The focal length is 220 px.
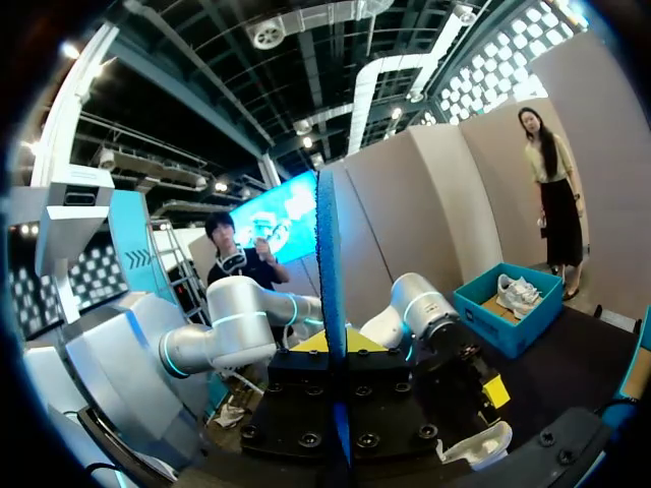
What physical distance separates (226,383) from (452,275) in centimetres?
294.5

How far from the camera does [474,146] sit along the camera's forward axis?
1.712 meters

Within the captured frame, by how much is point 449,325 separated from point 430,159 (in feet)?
5.500

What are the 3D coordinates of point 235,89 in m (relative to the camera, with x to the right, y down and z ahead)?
(-2.262, -3.481, 3.261)

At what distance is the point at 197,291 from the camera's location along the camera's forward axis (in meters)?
2.061

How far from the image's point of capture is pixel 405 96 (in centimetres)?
489.4

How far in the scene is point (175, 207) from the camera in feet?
15.035

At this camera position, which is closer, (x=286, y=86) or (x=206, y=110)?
(x=206, y=110)

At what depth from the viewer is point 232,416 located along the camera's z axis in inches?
55.96

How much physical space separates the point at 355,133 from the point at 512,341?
268.69 inches

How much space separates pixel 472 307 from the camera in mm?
640

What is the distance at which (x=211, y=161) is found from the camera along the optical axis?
4.670 meters

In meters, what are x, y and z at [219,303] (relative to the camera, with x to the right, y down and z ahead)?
(-0.234, 0.103, 0.360)

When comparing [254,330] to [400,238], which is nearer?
[254,330]

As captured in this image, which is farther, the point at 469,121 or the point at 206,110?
the point at 206,110

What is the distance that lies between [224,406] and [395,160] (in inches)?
117.42

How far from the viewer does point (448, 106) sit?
14.431ft
